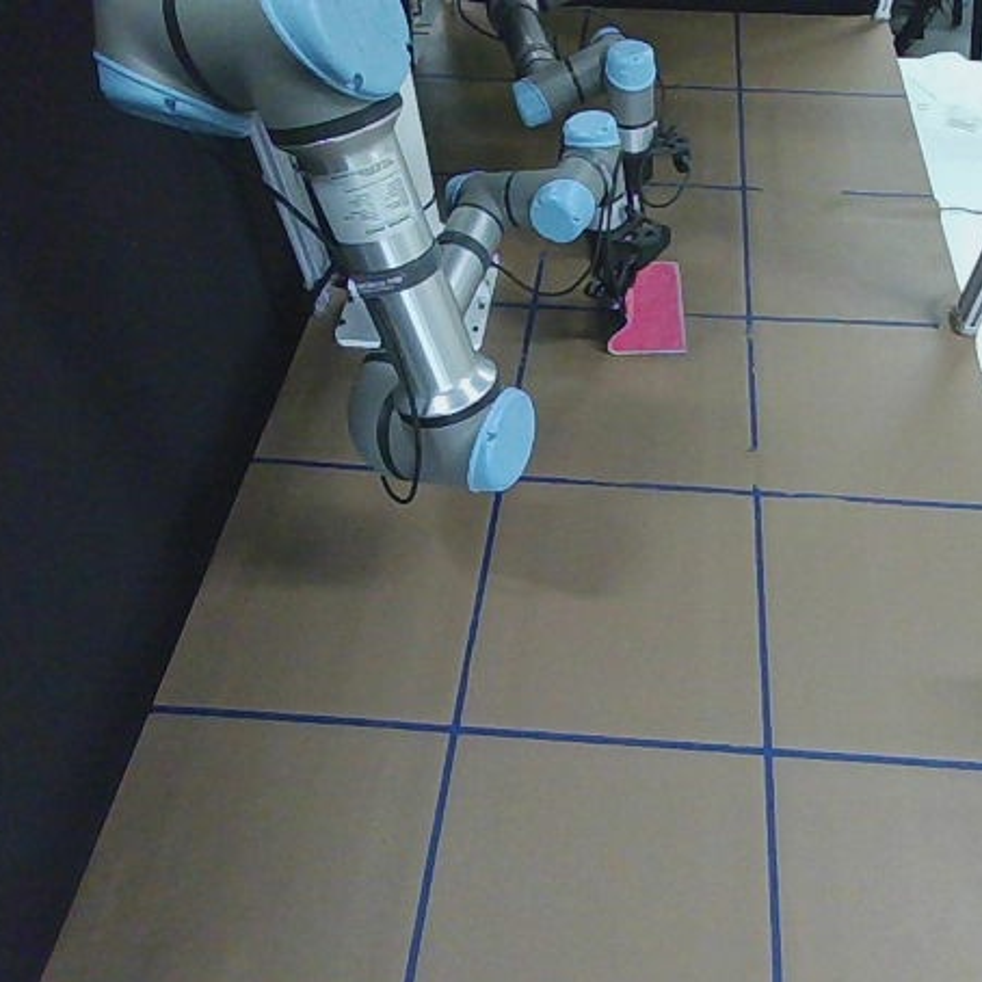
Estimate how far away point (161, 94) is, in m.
0.637
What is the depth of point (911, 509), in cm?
122.0
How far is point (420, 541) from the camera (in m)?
1.183
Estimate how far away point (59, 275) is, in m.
0.913
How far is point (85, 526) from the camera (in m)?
1.015
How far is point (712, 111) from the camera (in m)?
1.877
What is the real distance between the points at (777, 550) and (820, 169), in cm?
99.7
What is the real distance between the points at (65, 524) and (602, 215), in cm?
81.2
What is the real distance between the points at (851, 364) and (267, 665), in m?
1.051
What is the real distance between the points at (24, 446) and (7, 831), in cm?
45.6
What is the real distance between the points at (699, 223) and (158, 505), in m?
1.120
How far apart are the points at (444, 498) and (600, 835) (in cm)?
54.6
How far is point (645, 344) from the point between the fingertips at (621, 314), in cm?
8.7
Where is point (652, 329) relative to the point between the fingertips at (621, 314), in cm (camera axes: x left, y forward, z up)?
-5.6, 8.9, -0.6
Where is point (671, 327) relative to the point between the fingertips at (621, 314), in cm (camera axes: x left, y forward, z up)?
-9.2, 9.5, -0.1
